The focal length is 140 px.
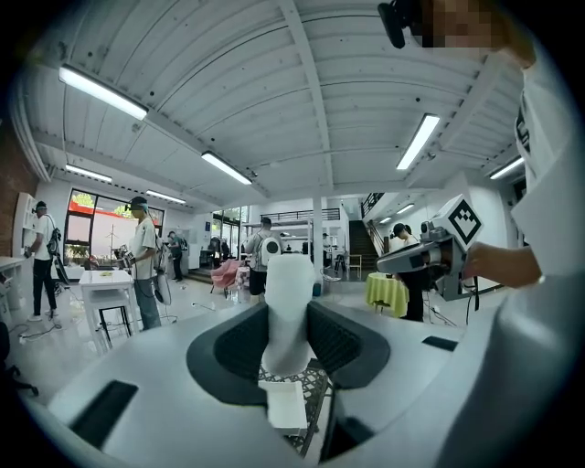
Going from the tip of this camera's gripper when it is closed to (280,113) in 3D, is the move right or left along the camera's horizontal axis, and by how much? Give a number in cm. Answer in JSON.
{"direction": "left", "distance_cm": 12.5}

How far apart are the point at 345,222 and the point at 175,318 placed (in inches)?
200.26

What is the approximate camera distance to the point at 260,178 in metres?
3.220

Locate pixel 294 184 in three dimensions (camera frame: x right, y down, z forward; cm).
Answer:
(14.8, -132.5, 355.7)

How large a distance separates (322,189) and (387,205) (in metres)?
2.572

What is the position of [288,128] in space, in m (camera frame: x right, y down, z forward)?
(-0.012, -1.528, 1.712)

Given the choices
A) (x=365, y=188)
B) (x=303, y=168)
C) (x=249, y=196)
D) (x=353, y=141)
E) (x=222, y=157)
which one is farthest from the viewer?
(x=249, y=196)

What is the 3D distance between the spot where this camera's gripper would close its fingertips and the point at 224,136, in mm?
2481

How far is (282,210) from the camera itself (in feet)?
16.310

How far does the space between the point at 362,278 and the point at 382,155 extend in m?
3.021

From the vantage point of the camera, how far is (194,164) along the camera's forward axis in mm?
2326

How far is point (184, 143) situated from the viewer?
1.471 m

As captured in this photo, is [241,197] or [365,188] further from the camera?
[241,197]

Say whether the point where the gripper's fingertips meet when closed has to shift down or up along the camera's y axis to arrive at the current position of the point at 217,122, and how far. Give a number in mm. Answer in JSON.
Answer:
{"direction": "up", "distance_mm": 1594}

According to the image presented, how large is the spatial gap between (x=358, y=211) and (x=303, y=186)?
2533mm

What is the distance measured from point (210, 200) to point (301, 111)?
3.888m

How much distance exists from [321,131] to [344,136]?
0.526 metres

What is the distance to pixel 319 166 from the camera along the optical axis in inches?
107.46

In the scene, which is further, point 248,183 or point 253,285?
point 248,183

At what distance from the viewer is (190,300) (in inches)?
94.84

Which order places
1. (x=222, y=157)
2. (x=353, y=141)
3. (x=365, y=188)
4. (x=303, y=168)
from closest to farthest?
(x=353, y=141), (x=222, y=157), (x=303, y=168), (x=365, y=188)

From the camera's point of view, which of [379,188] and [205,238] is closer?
[379,188]

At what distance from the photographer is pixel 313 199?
143.97 inches

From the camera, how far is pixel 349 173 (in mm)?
2926

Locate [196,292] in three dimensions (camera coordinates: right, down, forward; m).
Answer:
(-2.313, 1.481, 2.883)

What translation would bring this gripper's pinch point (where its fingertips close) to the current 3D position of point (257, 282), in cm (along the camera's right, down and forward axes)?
(-50.0, 71.0, 191.4)

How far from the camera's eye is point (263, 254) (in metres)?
1.894
